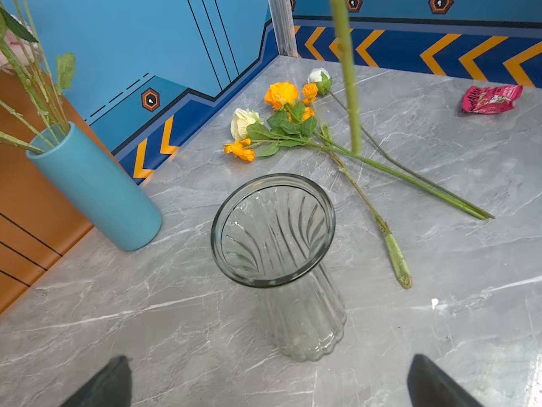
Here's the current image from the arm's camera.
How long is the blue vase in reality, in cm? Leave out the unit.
20.4
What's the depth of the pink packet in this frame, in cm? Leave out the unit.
52.0
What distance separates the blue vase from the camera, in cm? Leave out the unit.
40.2
